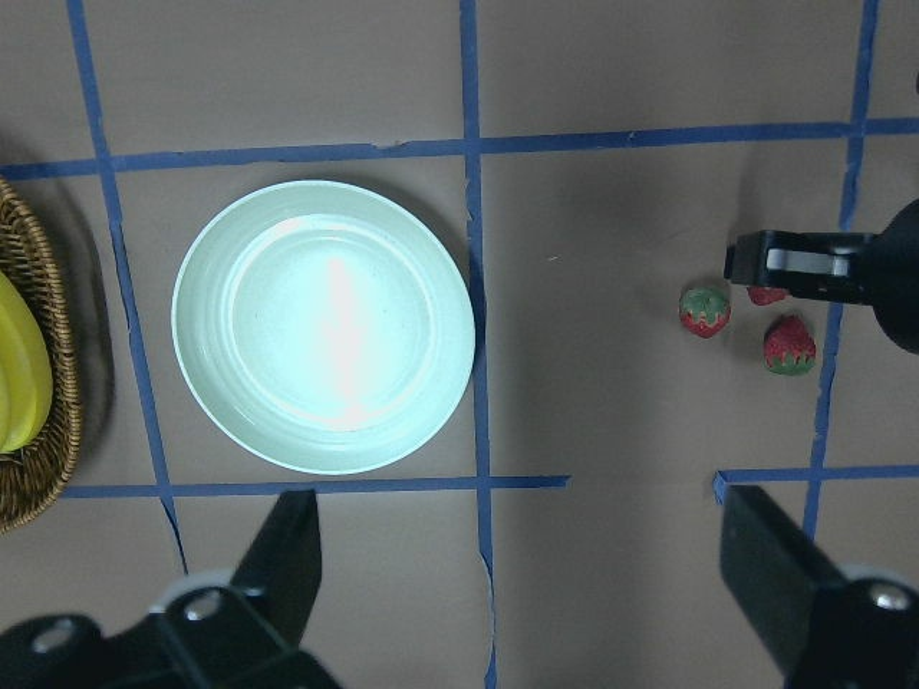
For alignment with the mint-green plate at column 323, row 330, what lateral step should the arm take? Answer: Around 12 cm left.
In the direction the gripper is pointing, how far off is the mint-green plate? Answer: Estimated 30 cm.
